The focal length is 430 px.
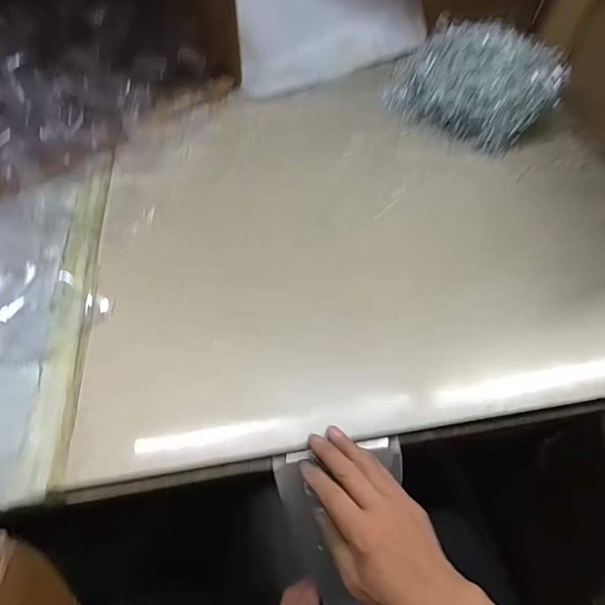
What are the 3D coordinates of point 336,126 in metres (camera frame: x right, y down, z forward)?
(0.054, -0.275, 0.673)

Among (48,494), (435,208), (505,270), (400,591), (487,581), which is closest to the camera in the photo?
(400,591)

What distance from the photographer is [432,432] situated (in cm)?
40.8

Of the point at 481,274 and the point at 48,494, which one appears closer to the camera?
the point at 48,494

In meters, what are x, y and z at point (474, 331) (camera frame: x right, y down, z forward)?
(0.223, 0.038, 0.556)

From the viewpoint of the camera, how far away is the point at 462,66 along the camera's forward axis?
64.1 centimetres

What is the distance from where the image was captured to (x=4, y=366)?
17.47 inches

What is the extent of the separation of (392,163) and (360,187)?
0.190ft

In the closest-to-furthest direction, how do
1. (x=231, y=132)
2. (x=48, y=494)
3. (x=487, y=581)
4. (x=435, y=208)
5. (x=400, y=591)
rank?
(x=400, y=591) → (x=48, y=494) → (x=435, y=208) → (x=231, y=132) → (x=487, y=581)

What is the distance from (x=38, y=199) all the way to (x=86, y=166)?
0.261ft

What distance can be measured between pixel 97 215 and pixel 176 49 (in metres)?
0.31

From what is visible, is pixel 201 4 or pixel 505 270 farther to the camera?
pixel 201 4

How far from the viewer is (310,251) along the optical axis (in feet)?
2.23

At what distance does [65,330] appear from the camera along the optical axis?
471 mm

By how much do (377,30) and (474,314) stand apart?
0.60m

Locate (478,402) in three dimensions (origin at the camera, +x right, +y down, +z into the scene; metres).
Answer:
(0.222, 0.126, 0.543)

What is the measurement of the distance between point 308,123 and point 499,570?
40.30 inches

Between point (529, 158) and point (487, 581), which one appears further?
point (487, 581)

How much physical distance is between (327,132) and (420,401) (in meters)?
0.43

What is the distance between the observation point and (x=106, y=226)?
0.56 metres

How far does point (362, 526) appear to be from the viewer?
0.32 meters

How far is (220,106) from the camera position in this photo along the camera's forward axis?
0.72 metres

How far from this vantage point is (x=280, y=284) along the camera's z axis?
2.276 feet
